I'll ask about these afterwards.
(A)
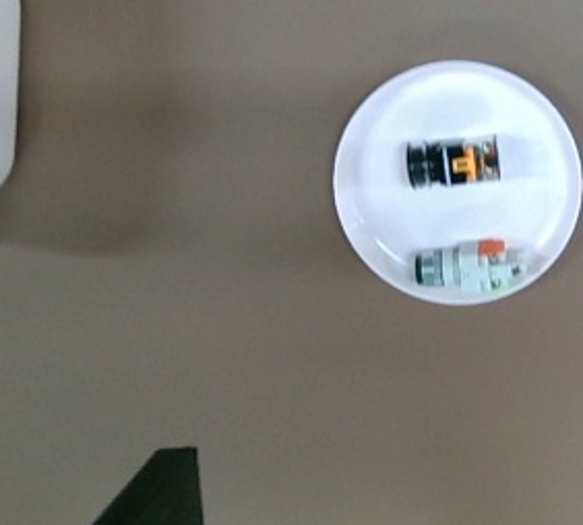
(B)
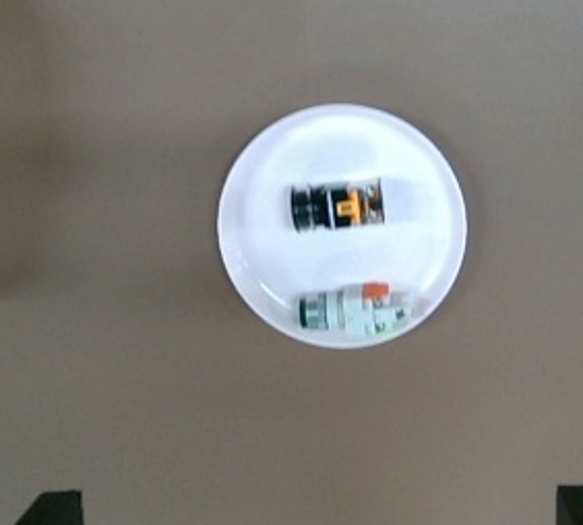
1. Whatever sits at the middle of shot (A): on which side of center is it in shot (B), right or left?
left
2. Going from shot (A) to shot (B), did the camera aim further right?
yes
